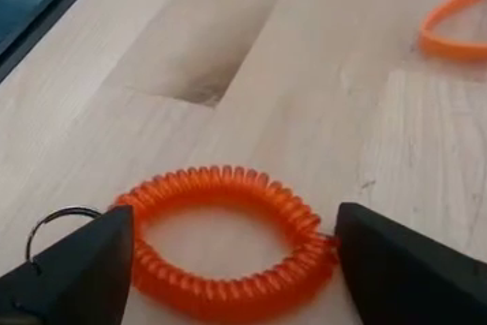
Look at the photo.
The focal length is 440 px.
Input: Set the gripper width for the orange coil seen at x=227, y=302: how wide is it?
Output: Approx. 4.3 centimetres.
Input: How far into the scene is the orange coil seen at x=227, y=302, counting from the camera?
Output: Approx. 9.2 centimetres.
